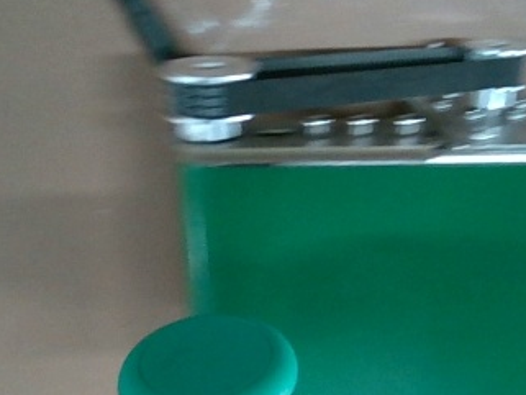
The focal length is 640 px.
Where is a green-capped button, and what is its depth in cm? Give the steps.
Location: (208, 379)
Edge pixels: (118, 382), (295, 382)
Span in the image = 295 - 118 = 177 px
Actual span ≈ 3.7 cm
Depth = focal length × actual span / span in the image = 640 × 3.7 / 177 = 13.4 cm
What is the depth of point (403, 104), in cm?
21.6
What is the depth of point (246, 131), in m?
0.202
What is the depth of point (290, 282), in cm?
21.7
